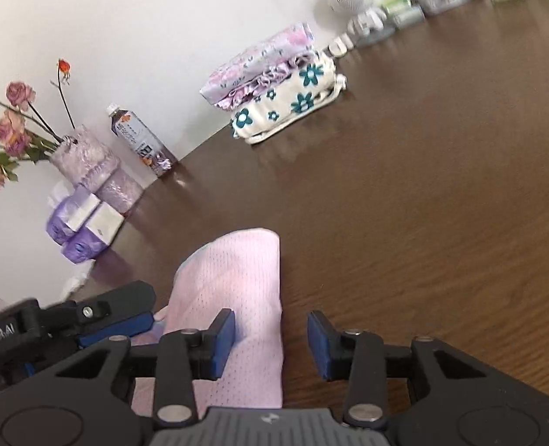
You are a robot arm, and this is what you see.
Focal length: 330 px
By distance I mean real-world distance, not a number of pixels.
Q: How much is the distance from pixel x=351, y=232 to pixel x=538, y=362?
A: Roughly 0.14 m in a straight line.
Q: Please tell me the depth of pixel x=351, y=232 as seen from the camera.
A: Around 0.21 m.
Q: Distance of pixel x=366, y=196 relative to pixel x=200, y=141?
A: approx 0.57 m
